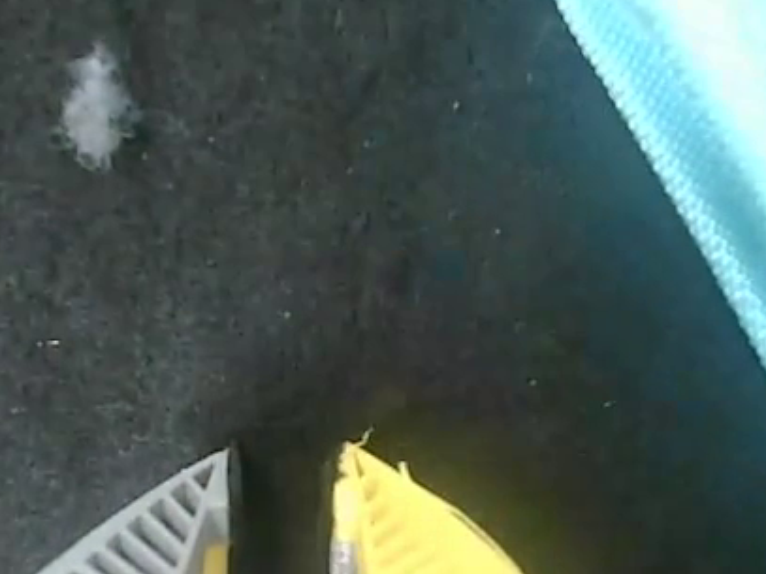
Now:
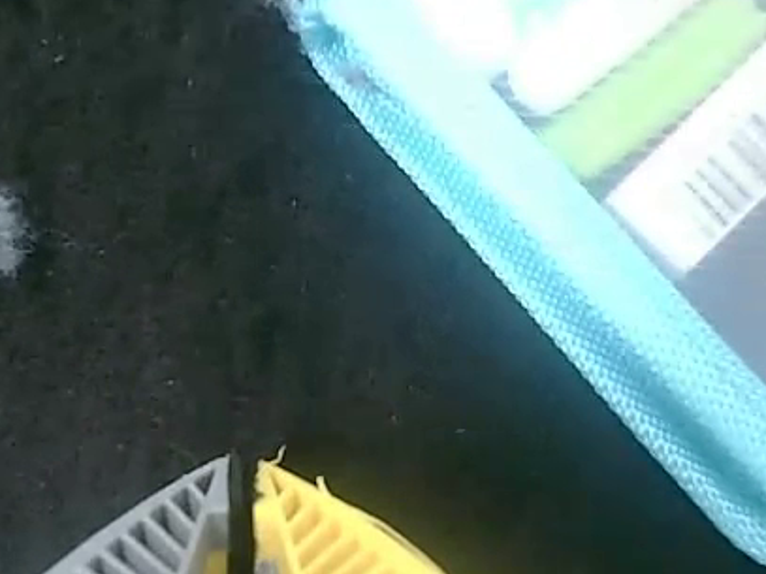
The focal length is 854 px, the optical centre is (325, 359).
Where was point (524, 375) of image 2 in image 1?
[692, 347]
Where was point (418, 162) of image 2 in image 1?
[626, 74]
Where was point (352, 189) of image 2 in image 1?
[533, 95]
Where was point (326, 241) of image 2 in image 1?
[489, 159]
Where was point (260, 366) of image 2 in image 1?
[390, 302]
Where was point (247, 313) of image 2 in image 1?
[382, 237]
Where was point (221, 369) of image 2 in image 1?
[343, 301]
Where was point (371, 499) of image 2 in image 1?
[495, 465]
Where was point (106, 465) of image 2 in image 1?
[200, 397]
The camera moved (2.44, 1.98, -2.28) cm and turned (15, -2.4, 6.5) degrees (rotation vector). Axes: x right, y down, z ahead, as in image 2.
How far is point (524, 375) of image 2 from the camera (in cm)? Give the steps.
In image 1: (692, 347)
Lens distortion: small
Corrected for the turn = (692, 347) rotated by (-15, 2.4, -6.5) degrees = (754, 530)
Parallax in x = 754 - 524 = 230 px
Pixels from centre = 754 - 325 = 429 px
Depth = (focal length · move right - pixels from centre · move ahead) / parallax = (854 · 2.44 - 429 · (-2.28)) / 230 = (2083.76 - (-978.12)) / 230 = 3061.88 / 230 = 13.3 cm
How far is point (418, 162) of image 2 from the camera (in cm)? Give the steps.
In image 1: (626, 74)
Lens distortion: small
Corrected for the turn = (626, 74) rotated by (-15, 2.4, -6.5) degrees = (628, 272)
Parallax in x = 628 - 418 = 210 px
Pixels from centre = 628 - 325 = 303 px
Depth = (focal length · move right - pixels from centre · move ahead) / parallax = (854 · 2.44 - 303 · (-2.28)) / 210 = (2083.76 - (-690.84)) / 210 = 2774.6 / 210 = 13.2 cm
